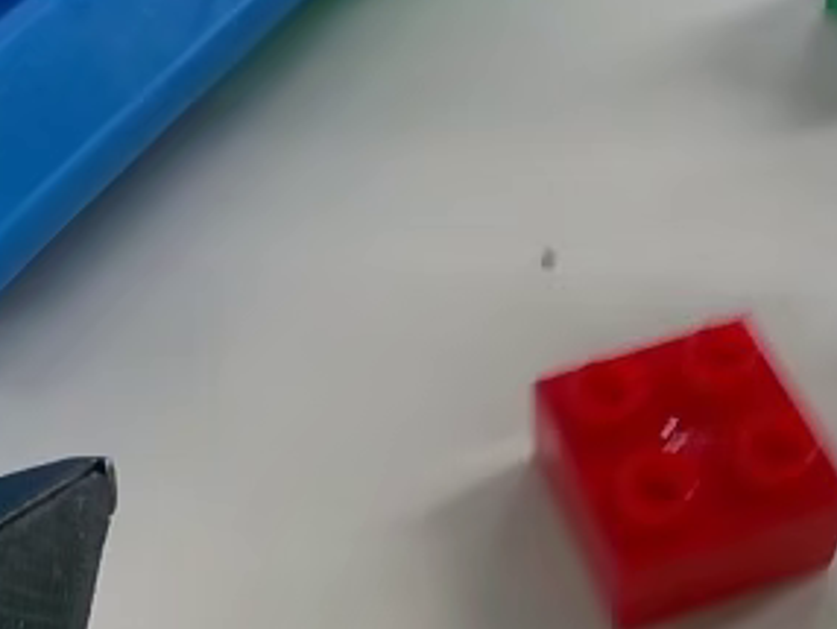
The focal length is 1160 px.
In the robot's view, is the small red studded plastic brick @ <700, 490> narrower than 1.8 centimetres? Return JSON.
=> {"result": false}
Keeping the camera still, which direction would the small red studded plastic brick @ <700, 490> have to move to be centred left-to-right in the image? Answer left or right. Return JSON.
=> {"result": "left"}
